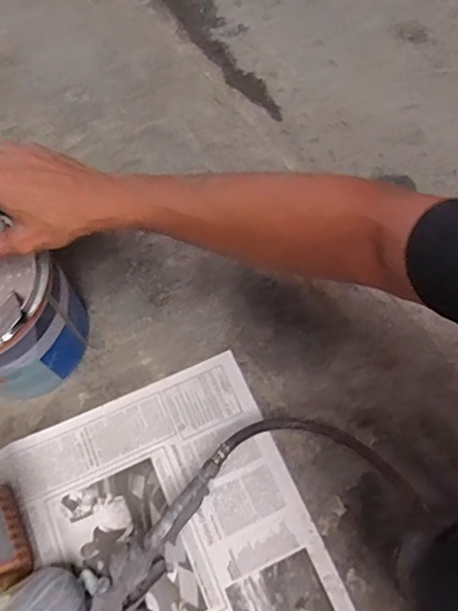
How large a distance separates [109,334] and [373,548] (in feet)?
1.28

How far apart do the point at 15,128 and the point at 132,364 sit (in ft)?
1.40

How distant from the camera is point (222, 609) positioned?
59.1 cm

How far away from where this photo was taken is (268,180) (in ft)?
1.22

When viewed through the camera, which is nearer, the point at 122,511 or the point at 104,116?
the point at 122,511

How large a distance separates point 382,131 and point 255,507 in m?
0.60

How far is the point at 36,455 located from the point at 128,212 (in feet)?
1.21

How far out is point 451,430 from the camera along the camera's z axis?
682mm

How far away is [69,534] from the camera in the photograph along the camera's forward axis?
1.961ft

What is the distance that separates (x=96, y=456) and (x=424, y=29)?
88.1 cm

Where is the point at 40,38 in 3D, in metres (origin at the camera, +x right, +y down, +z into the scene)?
(-0.326, -0.463, 0.833)

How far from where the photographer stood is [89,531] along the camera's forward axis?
0.60 m

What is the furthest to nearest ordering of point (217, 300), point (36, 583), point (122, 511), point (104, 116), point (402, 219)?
point (104, 116) > point (217, 300) > point (122, 511) > point (36, 583) > point (402, 219)

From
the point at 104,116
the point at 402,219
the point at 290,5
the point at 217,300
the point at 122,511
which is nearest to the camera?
the point at 402,219

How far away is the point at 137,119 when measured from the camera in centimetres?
79.3

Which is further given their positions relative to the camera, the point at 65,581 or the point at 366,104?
the point at 366,104

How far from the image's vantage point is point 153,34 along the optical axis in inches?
34.41

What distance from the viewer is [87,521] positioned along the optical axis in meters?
0.60

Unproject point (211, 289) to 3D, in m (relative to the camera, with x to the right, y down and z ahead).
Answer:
(-0.025, -0.023, 0.702)

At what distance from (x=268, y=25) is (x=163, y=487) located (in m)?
0.79

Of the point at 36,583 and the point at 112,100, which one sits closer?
the point at 36,583

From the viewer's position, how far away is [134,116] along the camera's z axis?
0.80 m

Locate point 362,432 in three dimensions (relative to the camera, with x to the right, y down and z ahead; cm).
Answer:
(15.6, 14.8, 65.0)
